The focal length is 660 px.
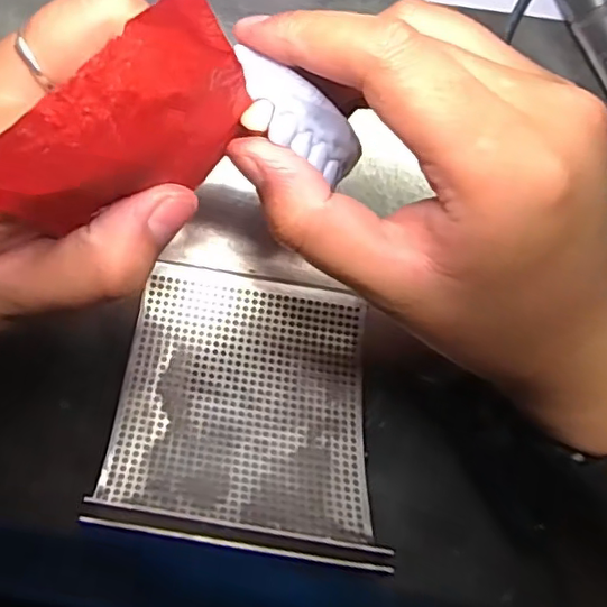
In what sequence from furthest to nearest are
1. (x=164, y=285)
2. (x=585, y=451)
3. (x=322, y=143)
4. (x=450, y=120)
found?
(x=164, y=285)
(x=585, y=451)
(x=322, y=143)
(x=450, y=120)

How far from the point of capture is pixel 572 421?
233 millimetres

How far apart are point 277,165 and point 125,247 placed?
49mm

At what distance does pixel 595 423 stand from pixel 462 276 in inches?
2.99

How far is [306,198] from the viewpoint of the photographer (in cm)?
18.8

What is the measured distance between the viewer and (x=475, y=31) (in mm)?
197

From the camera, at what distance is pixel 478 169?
16.9 cm

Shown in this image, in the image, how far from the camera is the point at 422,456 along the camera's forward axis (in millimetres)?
310

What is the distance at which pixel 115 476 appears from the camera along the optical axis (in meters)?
0.248

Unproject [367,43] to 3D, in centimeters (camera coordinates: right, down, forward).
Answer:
(1.6, -6.7, 16.5)

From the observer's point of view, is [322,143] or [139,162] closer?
[139,162]

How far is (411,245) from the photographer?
20.0 centimetres

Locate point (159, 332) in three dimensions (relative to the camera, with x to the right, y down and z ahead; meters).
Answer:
(-0.063, 0.012, 0.286)

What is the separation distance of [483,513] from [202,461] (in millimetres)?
126

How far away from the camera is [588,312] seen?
0.674 feet

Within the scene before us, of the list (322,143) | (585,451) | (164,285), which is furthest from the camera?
(164,285)

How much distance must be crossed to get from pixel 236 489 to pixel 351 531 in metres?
0.042

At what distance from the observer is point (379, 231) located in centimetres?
20.0

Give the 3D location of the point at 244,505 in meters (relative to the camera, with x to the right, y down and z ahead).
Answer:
(-0.023, 0.070, 0.253)

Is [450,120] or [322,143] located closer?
[450,120]

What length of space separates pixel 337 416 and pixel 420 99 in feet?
0.514

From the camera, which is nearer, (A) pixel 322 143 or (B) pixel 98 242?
(B) pixel 98 242

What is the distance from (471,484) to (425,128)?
0.189 metres
